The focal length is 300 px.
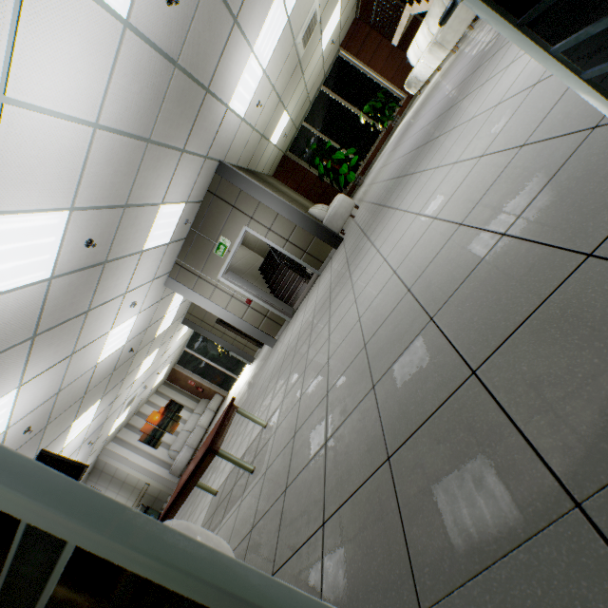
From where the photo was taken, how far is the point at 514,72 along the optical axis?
2521 millimetres

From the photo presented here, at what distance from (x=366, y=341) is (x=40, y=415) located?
668 cm

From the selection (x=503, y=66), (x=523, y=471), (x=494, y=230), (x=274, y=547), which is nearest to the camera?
(x=523, y=471)

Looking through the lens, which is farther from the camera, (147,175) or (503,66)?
(147,175)

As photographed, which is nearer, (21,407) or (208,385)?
(21,407)

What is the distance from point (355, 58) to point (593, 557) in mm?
14069

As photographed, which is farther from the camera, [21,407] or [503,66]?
[21,407]

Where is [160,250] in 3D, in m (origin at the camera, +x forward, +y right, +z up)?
(6.50, -3.08, 1.15)

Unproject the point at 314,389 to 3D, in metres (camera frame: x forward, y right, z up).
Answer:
(2.72, 0.10, -0.76)

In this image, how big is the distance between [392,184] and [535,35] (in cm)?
423

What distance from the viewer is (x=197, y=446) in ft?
44.1

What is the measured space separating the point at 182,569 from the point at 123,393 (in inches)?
453

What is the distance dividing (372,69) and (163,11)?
10.3 m

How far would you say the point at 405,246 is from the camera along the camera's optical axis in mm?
2617

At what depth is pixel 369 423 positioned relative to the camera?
1554mm

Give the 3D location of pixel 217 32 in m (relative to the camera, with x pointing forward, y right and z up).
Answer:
(4.23, -1.21, 3.77)

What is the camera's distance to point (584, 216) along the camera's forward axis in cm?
102

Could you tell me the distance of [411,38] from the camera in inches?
420

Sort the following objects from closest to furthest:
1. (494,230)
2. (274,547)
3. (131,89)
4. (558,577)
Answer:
(558,577)
(494,230)
(274,547)
(131,89)

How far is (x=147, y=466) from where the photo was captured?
12.5 metres

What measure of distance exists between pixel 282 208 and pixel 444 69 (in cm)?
548

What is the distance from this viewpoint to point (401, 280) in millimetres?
2250

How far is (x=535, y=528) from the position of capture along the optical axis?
670 mm
